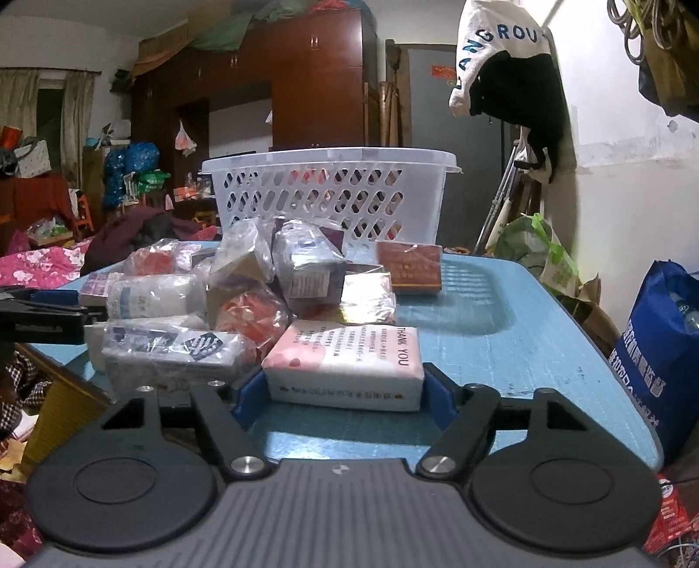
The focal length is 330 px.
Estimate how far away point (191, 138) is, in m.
2.812
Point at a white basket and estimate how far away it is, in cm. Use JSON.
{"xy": [332, 192], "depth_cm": 29.8}
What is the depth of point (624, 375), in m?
0.385
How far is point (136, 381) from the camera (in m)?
0.129
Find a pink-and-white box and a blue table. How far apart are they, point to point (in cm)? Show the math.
Pink-and-white box: pixel (349, 362), depth ~ 12.6 cm
Blue table: pixel (524, 341), depth ~ 20.6 cm
Difference across the image ~ 12.4 cm
Depth difference = 20.6 - 12.6 = 8.0 cm
Distance = sqrt(difference across the image**2 + depth difference**2) = sqrt(12.4**2 + 8.0**2) = 14.8 cm
